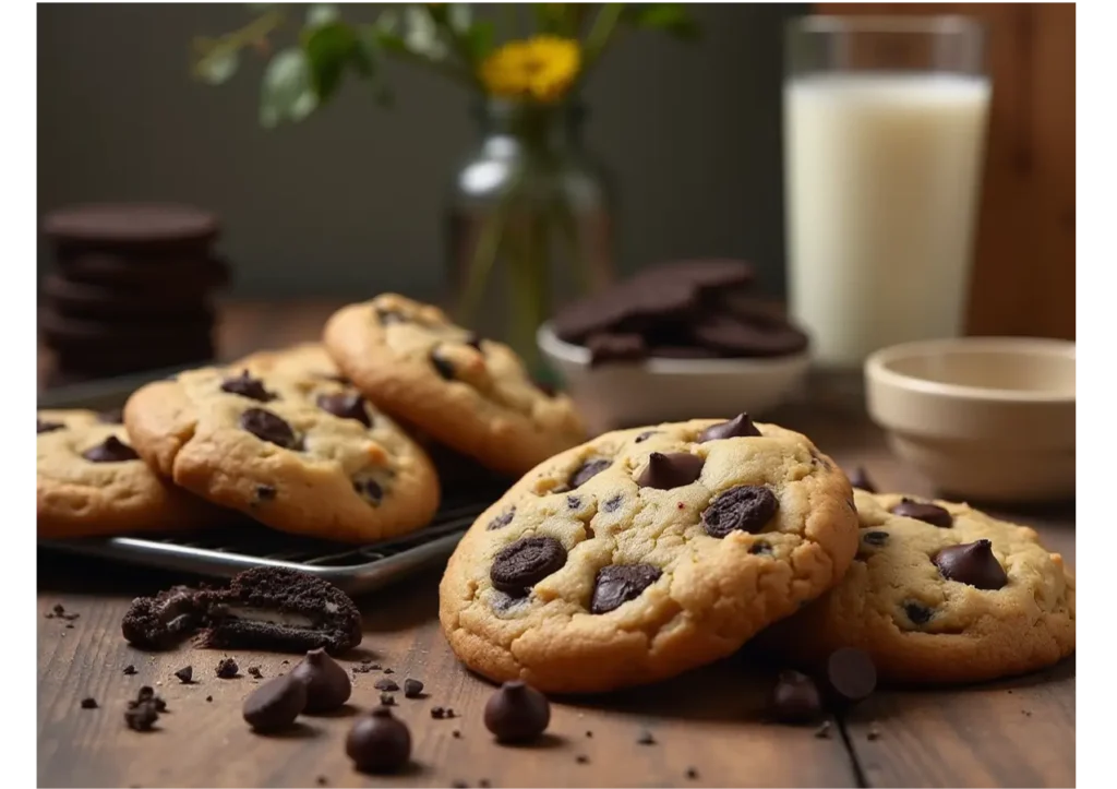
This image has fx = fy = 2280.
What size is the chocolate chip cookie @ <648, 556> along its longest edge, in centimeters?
Estimated 10.3 centimeters.
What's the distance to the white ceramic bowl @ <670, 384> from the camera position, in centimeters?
That's 74.6 centimeters.
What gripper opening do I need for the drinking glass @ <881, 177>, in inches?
Something like 2.8 inches.
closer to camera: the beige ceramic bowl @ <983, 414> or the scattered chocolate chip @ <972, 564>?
It looks like the scattered chocolate chip is nearer.
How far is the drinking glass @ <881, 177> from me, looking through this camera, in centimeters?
The camera is 83.7 centimeters from the drinking glass @ <881, 177>.
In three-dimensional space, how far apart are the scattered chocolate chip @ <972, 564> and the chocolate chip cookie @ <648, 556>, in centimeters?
It's about 8.1 centimeters.
